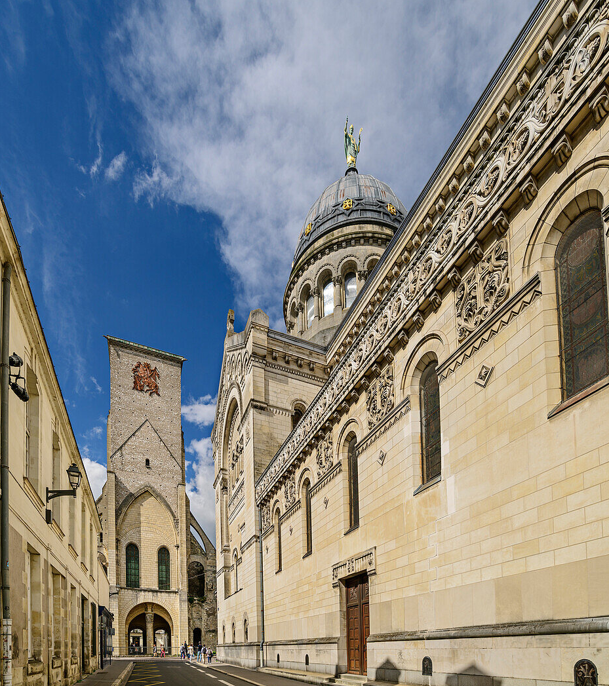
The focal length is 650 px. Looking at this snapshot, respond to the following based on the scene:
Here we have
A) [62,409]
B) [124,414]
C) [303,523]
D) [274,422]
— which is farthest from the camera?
[124,414]

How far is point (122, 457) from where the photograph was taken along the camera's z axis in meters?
58.3

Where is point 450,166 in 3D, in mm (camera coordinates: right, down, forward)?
(3147, -3812, 14064)

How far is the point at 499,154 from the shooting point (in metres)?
9.93

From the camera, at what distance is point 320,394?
19.4 meters

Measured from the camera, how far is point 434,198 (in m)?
15.4

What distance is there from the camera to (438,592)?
10917mm

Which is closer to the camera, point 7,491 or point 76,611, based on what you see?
point 7,491

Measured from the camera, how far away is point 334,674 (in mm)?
16618

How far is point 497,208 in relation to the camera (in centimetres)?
970

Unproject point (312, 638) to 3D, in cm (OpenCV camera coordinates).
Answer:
(23, 867, 1910)

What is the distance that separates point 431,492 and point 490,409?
248 cm

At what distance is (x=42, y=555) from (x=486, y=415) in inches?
361

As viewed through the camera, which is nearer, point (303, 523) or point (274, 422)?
point (303, 523)

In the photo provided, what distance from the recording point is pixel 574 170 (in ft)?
27.0

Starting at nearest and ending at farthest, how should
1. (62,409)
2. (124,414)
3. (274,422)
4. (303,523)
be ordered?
(62,409) → (303,523) → (274,422) → (124,414)

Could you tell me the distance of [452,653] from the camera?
33.0 feet

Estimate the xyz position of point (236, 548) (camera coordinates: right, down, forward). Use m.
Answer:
(-3.58, 10.77, 34.14)

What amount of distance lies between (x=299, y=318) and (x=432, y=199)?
29.1 meters

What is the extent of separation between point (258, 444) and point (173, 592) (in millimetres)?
31332

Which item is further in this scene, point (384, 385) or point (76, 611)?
point (76, 611)

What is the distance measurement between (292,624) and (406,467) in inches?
467

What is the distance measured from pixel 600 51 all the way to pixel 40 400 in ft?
39.5
